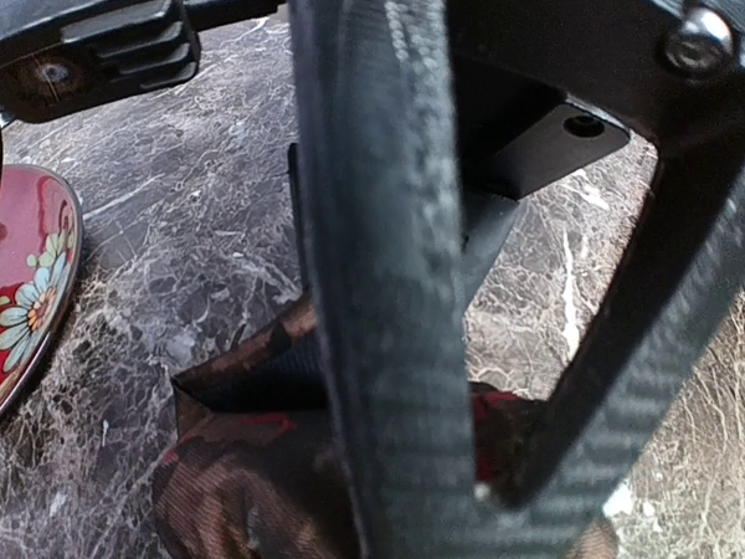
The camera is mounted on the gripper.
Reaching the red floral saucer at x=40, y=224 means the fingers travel 15.1 centimetres left, 4.4 centimetres up and 7.3 centimetres forward.
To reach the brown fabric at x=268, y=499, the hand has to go left.
